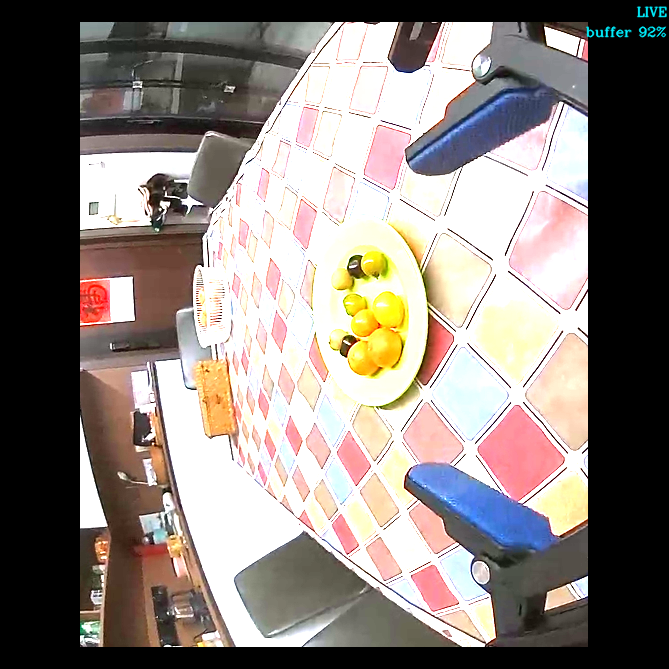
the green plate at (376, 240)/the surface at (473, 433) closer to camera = surface at (473, 433)
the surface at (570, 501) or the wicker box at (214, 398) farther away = wicker box at (214, 398)
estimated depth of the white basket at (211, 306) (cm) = 100.2
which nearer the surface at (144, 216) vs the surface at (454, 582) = surface at (454, 582)
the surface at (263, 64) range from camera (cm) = 133.8
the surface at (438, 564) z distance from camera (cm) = 34.6
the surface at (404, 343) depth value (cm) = 36.9
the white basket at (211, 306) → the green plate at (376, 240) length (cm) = 74.7
